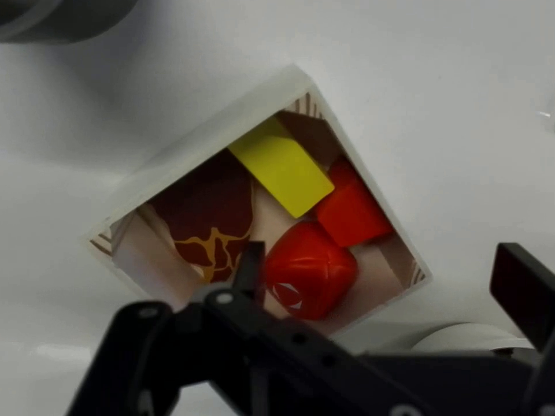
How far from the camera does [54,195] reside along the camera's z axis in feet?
0.84

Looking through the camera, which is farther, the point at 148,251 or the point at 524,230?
the point at 524,230

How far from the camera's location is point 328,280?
233mm

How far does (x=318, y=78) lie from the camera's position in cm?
24.2

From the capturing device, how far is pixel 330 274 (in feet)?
0.77

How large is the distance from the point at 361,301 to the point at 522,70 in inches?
6.66

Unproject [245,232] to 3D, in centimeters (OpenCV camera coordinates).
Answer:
(-1.9, 1.5, 26.0)

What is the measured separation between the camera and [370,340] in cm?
32.6

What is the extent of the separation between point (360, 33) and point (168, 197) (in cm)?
14.2

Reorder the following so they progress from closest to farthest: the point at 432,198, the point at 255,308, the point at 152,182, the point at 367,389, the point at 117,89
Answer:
the point at 367,389 → the point at 255,308 → the point at 152,182 → the point at 117,89 → the point at 432,198

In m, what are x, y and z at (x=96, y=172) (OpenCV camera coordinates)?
(-0.105, -0.021, 0.253)

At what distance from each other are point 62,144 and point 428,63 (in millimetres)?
214

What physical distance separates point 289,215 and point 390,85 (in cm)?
9.9

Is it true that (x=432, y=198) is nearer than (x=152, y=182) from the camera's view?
No

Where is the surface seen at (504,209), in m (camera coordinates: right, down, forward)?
(0.157, 0.001, 0.287)

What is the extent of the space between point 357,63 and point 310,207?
0.09 metres

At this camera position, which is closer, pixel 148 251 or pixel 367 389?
pixel 367 389

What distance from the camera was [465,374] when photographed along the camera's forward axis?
0.288 feet

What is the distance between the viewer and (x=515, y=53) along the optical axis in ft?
0.80

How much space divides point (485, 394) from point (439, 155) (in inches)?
8.16

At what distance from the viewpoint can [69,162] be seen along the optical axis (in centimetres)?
24.9

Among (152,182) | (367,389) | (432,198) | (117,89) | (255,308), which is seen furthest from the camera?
(432,198)

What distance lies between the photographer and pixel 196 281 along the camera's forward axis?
0.26 meters
